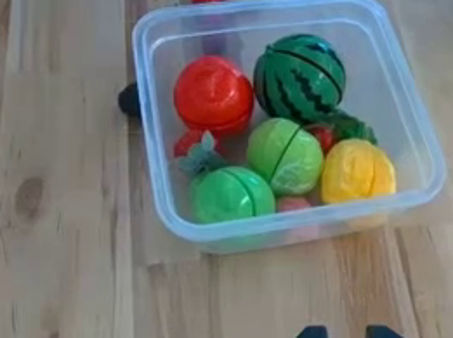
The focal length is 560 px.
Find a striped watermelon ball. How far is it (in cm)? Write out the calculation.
Location: (299, 77)
Edge pixels: (254, 78), (344, 78)
Apparent size = 344 − 254 = 90 px
Real size ≈ 6.3 cm
Distance from the camera = focal length × real size / apparent size = 560 × 6.3 / 90 = 39.2 cm
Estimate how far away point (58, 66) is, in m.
0.452
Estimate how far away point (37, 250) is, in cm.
37.9
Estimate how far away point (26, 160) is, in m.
0.410
